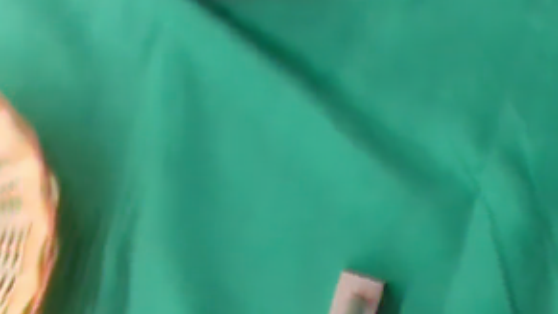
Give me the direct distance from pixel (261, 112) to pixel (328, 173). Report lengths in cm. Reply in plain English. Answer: It comes to 4.6 cm.
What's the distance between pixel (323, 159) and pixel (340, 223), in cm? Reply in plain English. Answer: Around 3.3 cm.
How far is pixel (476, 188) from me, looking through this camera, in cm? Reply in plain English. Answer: Pixel (476, 188) sits about 42.1 cm away.
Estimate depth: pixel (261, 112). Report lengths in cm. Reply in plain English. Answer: Its depth is about 44.1 cm.
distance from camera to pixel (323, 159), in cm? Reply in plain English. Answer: Depth: 43.5 cm.
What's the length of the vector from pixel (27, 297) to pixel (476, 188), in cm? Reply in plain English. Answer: Around 22.6 cm.
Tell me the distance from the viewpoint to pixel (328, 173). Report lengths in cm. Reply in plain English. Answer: Looks like 43.4 cm.
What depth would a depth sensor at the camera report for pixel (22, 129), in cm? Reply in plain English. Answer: Maybe 45.2 cm.
